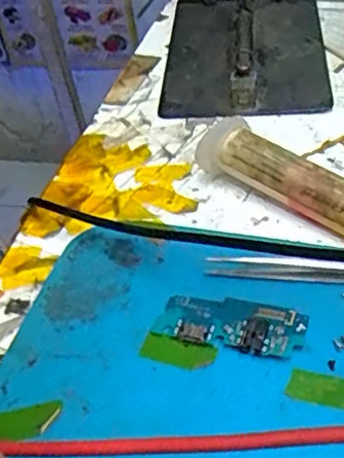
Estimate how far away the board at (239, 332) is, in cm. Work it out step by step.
Edges: (161, 312), (304, 338)
True size ~ 4.5 cm
Size in pixels = sqrt((304 - 161)**2 + (338 - 312)**2) = 145 px
Focal length ~ 630 px
Distance from the camera = focal length * true size / size in pixels = 630 * 4.5 / 145 = 19.6 cm
